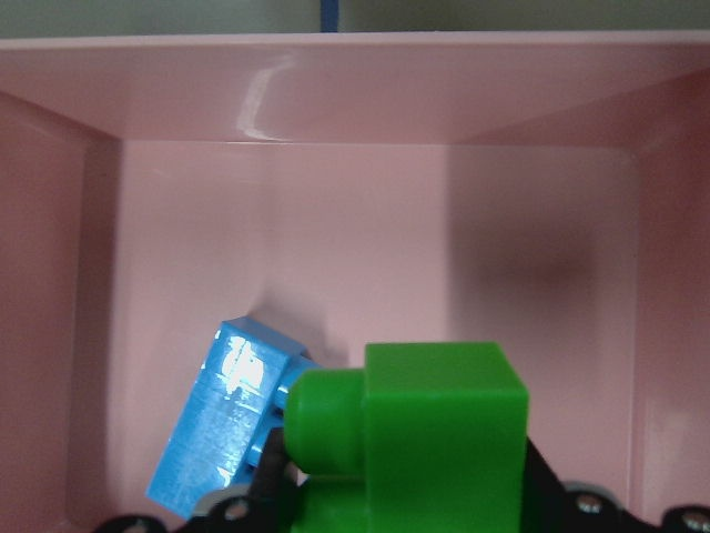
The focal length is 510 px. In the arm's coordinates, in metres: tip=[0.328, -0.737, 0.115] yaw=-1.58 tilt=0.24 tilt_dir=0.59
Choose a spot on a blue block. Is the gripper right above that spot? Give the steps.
Blue block: at (252, 365)
Spot straight below the gripper: (396, 456)
Offset right in the image ≈ -0.072 m
Offset up in the image ≈ 0.021 m
Image right, in the arm's axes = (cos(yaw), sin(yaw)) = (cos(-1.58), sin(-1.58)) = (-0.009, -1.000)
Image up, in the arm's axes = (-sin(yaw), cos(yaw)) = (1.000, -0.009)
Move = offset right × image right + offset up × image up = -0.072 × (-0.009, -1.000) + 0.021 × (1.000, -0.009) = (0.022, 0.072) m
New position = tip + move = (0.328, -0.737) + (0.022, 0.072) = (0.350, -0.665) m
Distance to move = √(0.022² + 0.072²) = 0.075 m
Lined up (within 0.02 m)? 0.075 ≥ 0.02, so no
